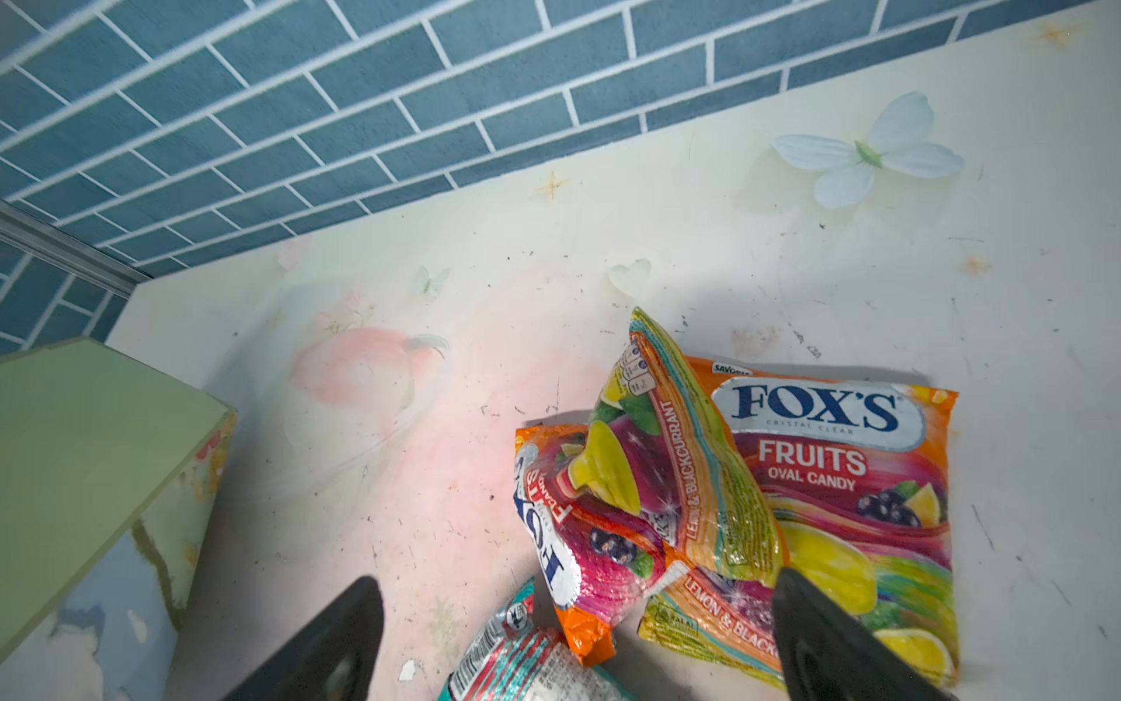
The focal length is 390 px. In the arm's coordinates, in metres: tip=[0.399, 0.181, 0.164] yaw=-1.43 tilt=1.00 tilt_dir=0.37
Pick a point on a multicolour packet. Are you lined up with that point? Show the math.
Multicolour packet: at (519, 663)
Where the gripper would land, going straight down: (645, 594)
Offset right in the image ≈ -0.061 m
Offset up in the image ≈ -0.027 m
Image right, in the arm's axes = (cos(yaw), sin(yaw)) = (cos(-1.43), sin(-1.43)) = (0.140, -0.990)
Image up, in the arm's axes = (-sin(yaw), cos(yaw)) = (0.990, 0.140)
Move = offset right × image right + offset up × image up = -0.061 × (0.140, -0.990) + (-0.027) × (0.990, 0.140) = (-0.035, 0.057) m
New position = tip + move = (0.399, 0.181) + (-0.035, 0.057) = (0.364, 0.238) m
Length of the move = √((-0.035)² + 0.057²) = 0.067 m
Lined up (within 0.02 m)? 0.067 ≥ 0.02, so no
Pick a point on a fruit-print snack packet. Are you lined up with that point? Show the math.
Fruit-print snack packet: at (842, 446)
Where the gripper would land, going straight down: (645, 594)
Offset right in the image ≈ 0.101 m
Offset up in the image ≈ 0.057 m
Image right, in the arm's axes = (cos(yaw), sin(yaw)) = (cos(-1.43), sin(-1.43)) = (0.140, -0.990)
Image up, in the arm's axes = (-sin(yaw), cos(yaw)) = (0.990, 0.140)
Move = offset right × image right + offset up × image up = 0.101 × (0.140, -0.990) + 0.057 × (0.990, 0.140) = (0.071, -0.092) m
New position = tip + move = (0.399, 0.181) + (0.071, -0.092) = (0.470, 0.089) m
Length of the move = √(0.071² + (-0.092)²) = 0.116 m
Lined up (within 0.02 m)? 0.116 ≥ 0.02, so no
